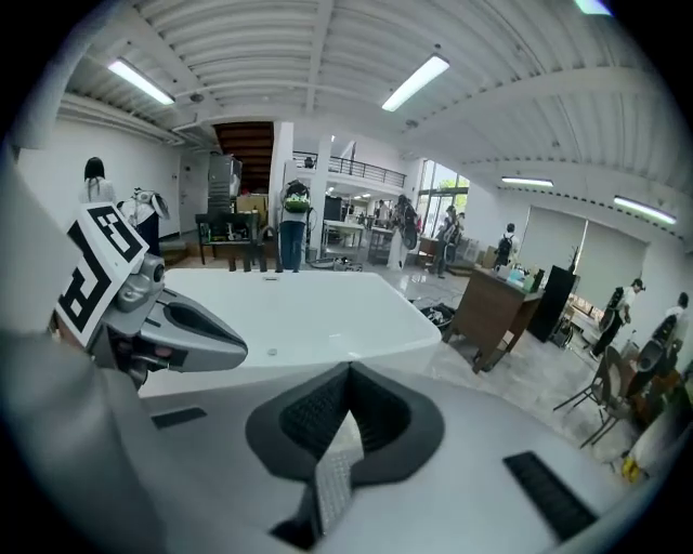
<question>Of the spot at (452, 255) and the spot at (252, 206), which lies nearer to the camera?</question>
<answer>spot at (252, 206)</answer>
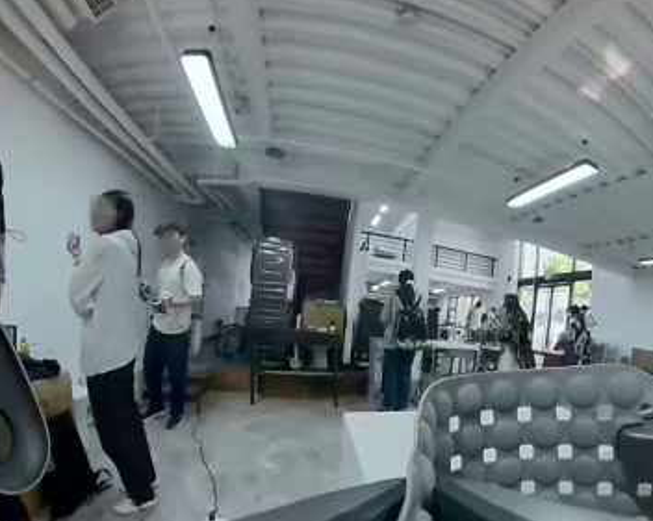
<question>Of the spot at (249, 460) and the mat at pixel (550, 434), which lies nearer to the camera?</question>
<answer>mat at pixel (550, 434)</answer>
